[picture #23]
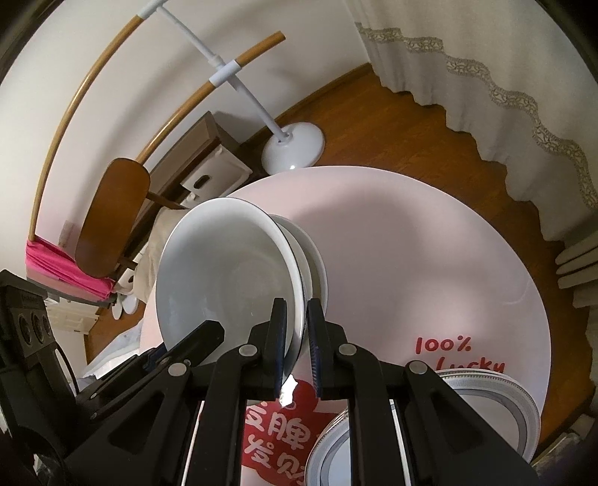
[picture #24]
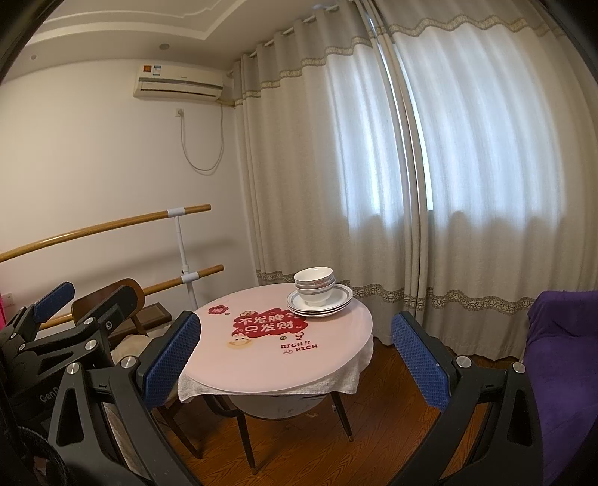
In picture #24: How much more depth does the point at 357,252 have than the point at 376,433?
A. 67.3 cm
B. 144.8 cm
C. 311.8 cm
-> A
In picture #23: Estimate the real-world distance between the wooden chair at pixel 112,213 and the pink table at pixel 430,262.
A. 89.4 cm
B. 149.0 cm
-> A
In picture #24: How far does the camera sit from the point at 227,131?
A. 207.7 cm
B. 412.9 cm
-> A
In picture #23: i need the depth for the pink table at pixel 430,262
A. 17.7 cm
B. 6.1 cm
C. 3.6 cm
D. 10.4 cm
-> A
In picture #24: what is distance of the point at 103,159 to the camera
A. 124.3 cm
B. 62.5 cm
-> A
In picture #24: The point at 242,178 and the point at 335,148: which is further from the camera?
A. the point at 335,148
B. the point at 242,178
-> B
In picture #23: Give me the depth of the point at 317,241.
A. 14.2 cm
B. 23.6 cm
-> B
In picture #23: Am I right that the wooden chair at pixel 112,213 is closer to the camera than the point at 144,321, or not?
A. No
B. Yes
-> A
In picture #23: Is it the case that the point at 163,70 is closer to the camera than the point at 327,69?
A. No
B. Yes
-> B
